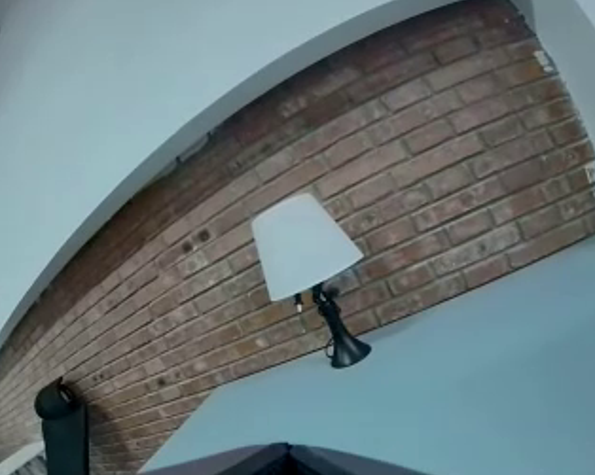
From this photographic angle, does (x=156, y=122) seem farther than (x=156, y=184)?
No

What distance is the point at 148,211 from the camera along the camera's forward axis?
0.864m

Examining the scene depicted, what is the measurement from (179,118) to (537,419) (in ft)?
2.767

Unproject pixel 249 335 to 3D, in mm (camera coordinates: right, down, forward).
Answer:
(-142, 282, 789)

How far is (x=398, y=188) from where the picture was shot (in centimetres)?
68.3

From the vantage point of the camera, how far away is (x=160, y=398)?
0.893 meters

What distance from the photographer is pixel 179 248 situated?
841 mm

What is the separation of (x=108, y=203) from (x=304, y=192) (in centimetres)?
56.9

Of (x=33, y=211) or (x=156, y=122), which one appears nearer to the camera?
(x=156, y=122)

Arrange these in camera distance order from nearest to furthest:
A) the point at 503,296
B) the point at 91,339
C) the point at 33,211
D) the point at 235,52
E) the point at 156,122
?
the point at 503,296 → the point at 235,52 → the point at 156,122 → the point at 33,211 → the point at 91,339

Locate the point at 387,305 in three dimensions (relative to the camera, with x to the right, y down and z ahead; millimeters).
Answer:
(229, 166, 690)

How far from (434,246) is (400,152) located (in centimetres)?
24.0

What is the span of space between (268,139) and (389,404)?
2.215 feet

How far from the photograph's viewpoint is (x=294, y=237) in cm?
53.7

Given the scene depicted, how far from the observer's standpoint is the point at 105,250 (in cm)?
92.4

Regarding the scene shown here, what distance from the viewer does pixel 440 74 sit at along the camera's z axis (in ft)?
2.134

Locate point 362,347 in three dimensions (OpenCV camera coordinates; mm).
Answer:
(143, 232, 573)

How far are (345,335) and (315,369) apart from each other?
0.119m

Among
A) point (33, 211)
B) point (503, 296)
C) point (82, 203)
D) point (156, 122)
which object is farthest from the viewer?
point (33, 211)

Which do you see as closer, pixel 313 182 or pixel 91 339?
pixel 313 182

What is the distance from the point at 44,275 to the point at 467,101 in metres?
1.449

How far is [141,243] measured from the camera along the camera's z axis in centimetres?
87.8

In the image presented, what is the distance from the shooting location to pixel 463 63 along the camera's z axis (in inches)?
24.99
